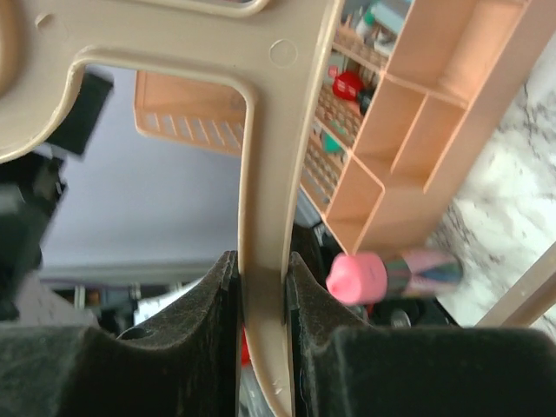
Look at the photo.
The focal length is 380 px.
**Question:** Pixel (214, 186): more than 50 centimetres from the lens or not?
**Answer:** Yes.

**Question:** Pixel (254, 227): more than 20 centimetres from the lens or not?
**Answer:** No.

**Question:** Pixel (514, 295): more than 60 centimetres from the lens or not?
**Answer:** No.

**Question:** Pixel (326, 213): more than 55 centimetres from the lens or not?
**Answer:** No.

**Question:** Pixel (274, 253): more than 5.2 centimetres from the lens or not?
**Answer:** Yes.

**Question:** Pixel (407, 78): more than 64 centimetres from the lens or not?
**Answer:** No.

